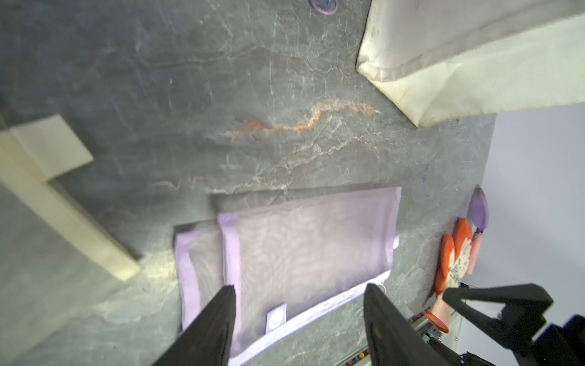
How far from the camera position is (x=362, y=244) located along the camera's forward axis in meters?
0.257

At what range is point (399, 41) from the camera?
7.49 inches

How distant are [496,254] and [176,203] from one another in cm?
77.4

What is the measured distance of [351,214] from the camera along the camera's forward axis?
235mm

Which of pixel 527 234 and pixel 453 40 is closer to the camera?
pixel 453 40

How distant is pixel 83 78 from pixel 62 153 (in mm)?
35

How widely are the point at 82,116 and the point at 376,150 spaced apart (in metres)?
0.249

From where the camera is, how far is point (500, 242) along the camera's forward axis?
0.550m

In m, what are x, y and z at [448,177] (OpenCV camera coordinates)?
(0.291, -0.006, 0.391)

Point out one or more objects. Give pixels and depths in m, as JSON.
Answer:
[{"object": "pencil pouch", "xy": [310, 247], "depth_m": 0.205}]

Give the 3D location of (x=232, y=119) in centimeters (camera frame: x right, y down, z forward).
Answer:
(-4.4, -4.0, 14.3)

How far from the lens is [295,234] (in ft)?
0.626

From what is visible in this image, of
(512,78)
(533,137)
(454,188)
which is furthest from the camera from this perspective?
(533,137)

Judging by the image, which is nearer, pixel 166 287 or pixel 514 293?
pixel 166 287

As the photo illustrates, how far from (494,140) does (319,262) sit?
63.6 centimetres

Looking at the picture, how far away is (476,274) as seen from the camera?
0.592 metres

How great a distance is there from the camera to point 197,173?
135mm

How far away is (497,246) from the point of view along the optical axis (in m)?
0.556
